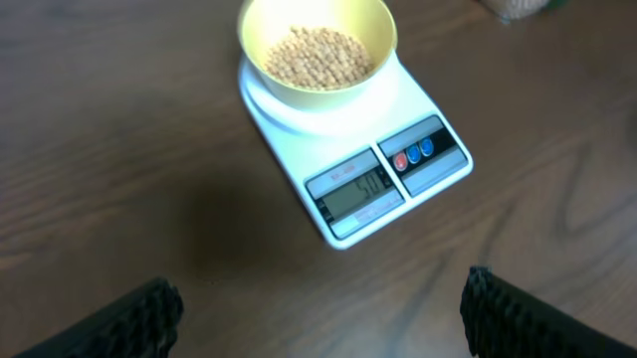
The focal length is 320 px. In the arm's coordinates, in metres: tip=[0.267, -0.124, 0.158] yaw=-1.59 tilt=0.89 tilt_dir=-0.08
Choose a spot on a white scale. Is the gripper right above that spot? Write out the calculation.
White scale: pixel (372, 154)
Spot straight below the gripper: (304, 315)
Gap right in the picture: about 0.054 m
Gap up in the picture: about 0.128 m
Picture right, in the arm's axes = (cos(yaw), sin(yaw)) = (cos(-1.59), sin(-1.59)) = (-0.019, -1.000)
Picture up, in the arm's axes = (-sin(yaw), cos(yaw)) = (1.000, -0.019)
Move = gap right * picture right + gap up * picture up = 0.054 * (-0.019, -1.000) + 0.128 * (1.000, -0.019) = (0.127, -0.056) m
Target = tip + move = (0.267, -0.124) + (0.127, -0.056) = (0.394, -0.180) m
Distance to move = sqrt(0.127^2 + (-0.056)^2) = 0.139 m
Lined up (within 0.02 m)? 0.139 >= 0.02, so no
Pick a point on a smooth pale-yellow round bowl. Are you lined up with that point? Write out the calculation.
Smooth pale-yellow round bowl: pixel (359, 18)
Spot straight below the gripper: (304, 315)
Gap right in the picture: about 0.038 m
Gap up in the picture: about 0.236 m
Picture right, in the arm's axes = (cos(yaw), sin(yaw)) = (cos(-1.59), sin(-1.59)) = (-0.019, -1.000)
Picture up, in the arm's axes = (-sin(yaw), cos(yaw)) = (1.000, -0.019)
Move = gap right * picture right + gap up * picture up = 0.038 * (-0.019, -1.000) + 0.236 * (1.000, -0.019) = (0.235, -0.042) m
Target = tip + move = (0.267, -0.124) + (0.235, -0.042) = (0.502, -0.166) m
Distance to move = sqrt(0.235^2 + (-0.042)^2) = 0.239 m
Lined up (within 0.02 m)? 0.239 >= 0.02, so no
